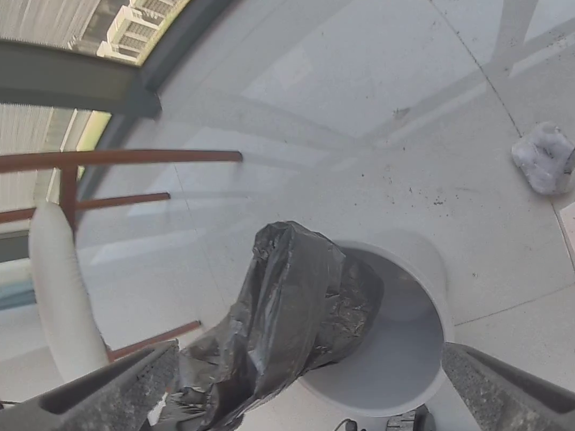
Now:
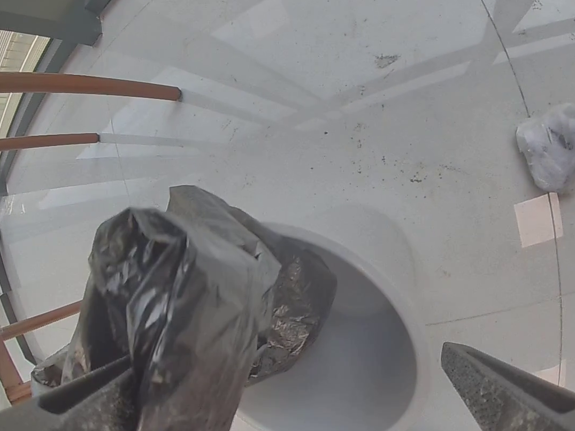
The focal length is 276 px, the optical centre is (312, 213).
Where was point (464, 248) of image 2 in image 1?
[485, 252]
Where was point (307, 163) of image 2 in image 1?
[351, 200]
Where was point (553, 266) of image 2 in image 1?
[565, 256]
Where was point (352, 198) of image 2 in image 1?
[390, 223]
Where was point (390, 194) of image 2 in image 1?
[419, 217]
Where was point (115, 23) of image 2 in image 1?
[173, 98]
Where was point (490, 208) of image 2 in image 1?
[502, 216]
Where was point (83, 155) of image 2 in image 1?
[154, 210]
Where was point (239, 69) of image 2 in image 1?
[287, 132]
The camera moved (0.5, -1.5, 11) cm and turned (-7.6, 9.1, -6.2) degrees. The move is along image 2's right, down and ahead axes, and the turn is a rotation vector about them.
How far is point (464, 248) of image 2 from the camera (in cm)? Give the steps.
Same point in image 1: (485, 252)
Lens distortion: too large to triangulate
Estimated depth ≈ 35.9 cm
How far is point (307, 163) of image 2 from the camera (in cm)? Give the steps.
Same point in image 1: (351, 200)
Lens distortion: small
Corrected for the turn = (351, 200) rotated by (7.6, -9.1, 6.2) degrees = (310, 165)
Disparity in x = 310 − 307 = 3 px, too small to triangulate
Estimated depth ≈ 41.9 cm
